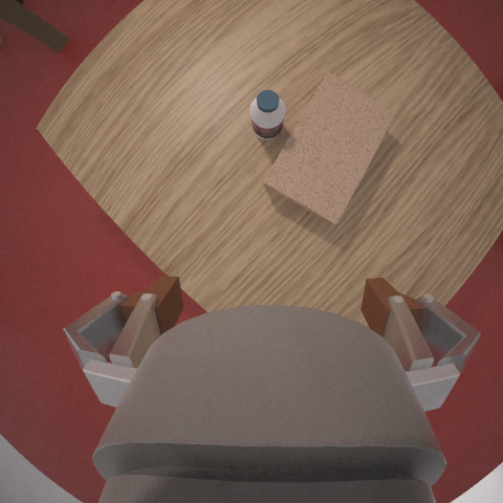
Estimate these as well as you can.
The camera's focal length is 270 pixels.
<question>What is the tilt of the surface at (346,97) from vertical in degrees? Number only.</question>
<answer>90</answer>
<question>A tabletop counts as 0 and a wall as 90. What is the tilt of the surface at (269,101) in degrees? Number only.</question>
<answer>0</answer>
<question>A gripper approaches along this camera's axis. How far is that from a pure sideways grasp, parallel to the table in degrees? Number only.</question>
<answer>79</answer>
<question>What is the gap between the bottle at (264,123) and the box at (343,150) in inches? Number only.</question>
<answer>0.8</answer>
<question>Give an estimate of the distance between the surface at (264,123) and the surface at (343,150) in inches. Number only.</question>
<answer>5.2</answer>
